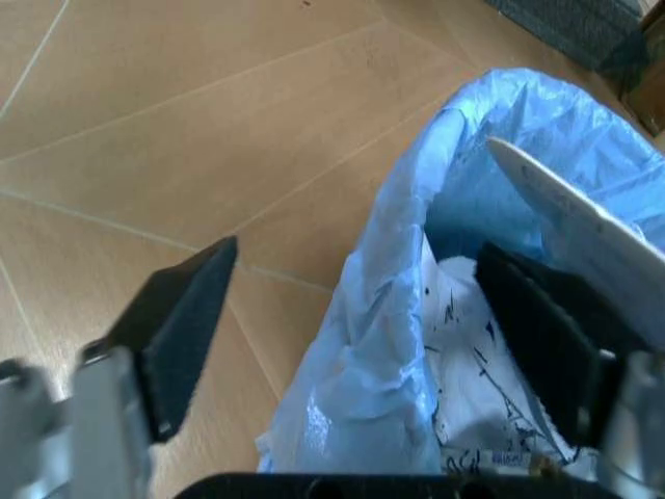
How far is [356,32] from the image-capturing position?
1.750ft

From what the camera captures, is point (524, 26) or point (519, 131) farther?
point (524, 26)

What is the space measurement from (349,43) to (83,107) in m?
0.36

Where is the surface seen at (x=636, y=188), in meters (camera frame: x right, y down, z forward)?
(0.173, -0.027, 0.186)

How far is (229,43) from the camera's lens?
1.428 feet

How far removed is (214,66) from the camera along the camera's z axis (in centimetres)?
41.5

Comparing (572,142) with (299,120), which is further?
(299,120)

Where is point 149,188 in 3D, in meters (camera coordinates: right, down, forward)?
(-0.181, -0.048, 0.338)

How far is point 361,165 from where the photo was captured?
0.45m

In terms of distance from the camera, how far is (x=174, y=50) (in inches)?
15.78

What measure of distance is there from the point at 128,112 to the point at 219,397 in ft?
0.81

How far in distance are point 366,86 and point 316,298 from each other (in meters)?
0.27

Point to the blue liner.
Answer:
(384, 344)

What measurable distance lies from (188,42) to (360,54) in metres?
0.25

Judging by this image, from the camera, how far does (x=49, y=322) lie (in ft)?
0.90

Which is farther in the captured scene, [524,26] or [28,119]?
[524,26]

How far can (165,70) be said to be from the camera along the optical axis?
15.29 inches

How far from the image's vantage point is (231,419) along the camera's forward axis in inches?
11.84
